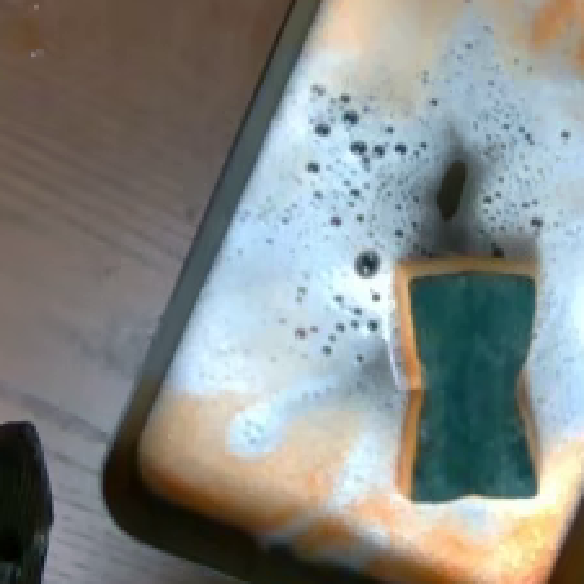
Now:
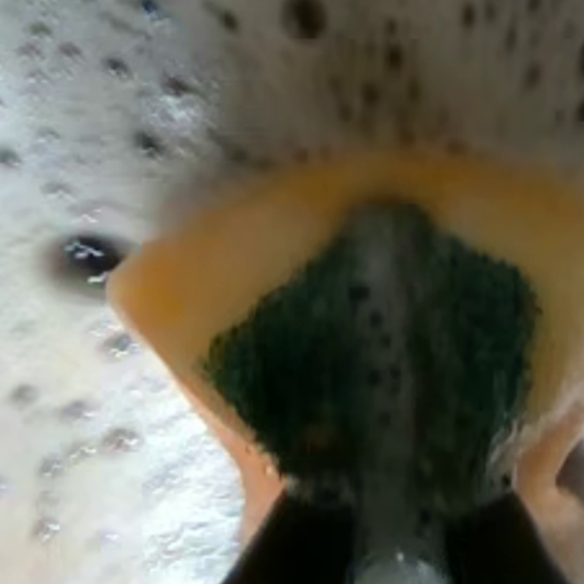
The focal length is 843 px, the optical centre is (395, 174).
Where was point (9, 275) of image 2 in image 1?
[346, 256]
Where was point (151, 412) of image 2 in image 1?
[381, 303]
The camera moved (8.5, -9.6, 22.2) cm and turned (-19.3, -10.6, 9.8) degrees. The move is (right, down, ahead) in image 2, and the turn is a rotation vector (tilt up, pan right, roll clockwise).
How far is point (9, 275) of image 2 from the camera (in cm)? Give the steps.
Match in image 1: (346, 256)
Lens distortion: small
Without the rotation = (346, 256) rotated by (19.3, 10.6, -9.8) degrees = (494, -38)
Shift in x = 494 − 9 = 485 px
Pixels from centre = 494 − 395 = 99 px
Depth = (focal length × move right − pixels from centre × move ahead) ÷ shift = (843 × 8.5 − 99 × 22.2) ÷ 485 = (7165.5 − 2197.8) ÷ 485 = 4967.7 ÷ 485 = 10.2 cm
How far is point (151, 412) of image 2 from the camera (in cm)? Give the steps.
Match in image 1: (381, 303)
Lens distortion: small
Without the rotation = (381, 303) rotated by (19.3, 10.6, -9.8) degrees = (537, 3)
Shift in y = 3 − 412 = -409 px
Pixels from centre = 3 − 174 = -171 px
Depth = (focal length × move down − pixels from centre × move ahead) ÷ shift = (843 × (-9.6) − (-171) × 22.2) ÷ (-409) = (-8092.8 − (-3796.2)) ÷ (-409) = -4296.6 ÷ (-409) = 10.5 cm
